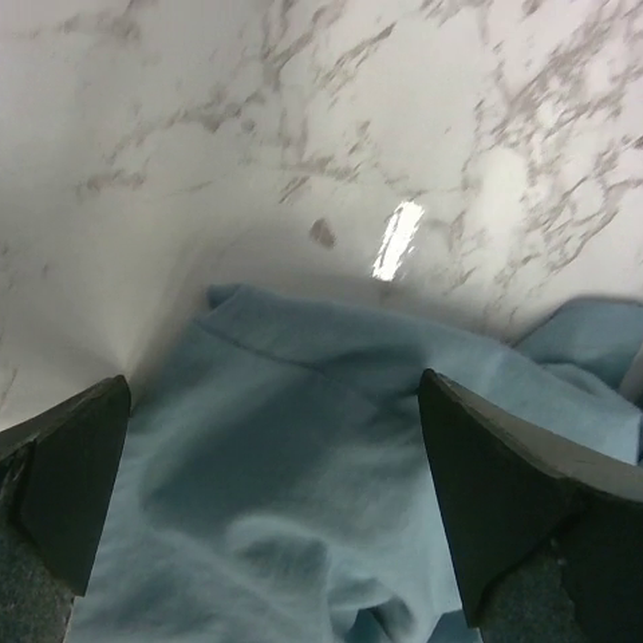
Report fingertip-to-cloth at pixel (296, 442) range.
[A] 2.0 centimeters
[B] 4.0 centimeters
A
